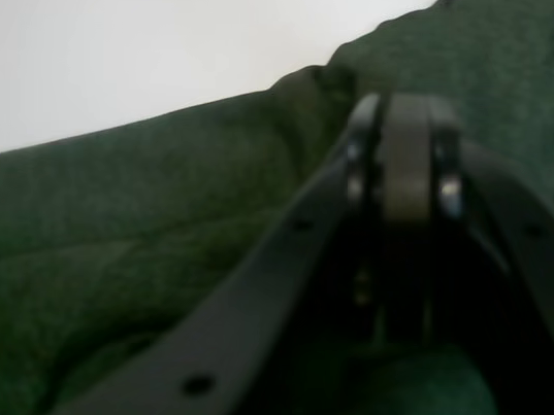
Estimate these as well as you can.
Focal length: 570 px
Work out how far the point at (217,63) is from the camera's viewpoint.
About 19.5 centimetres
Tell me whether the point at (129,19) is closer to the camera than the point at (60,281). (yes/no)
No
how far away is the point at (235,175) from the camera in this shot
About 16.0 centimetres
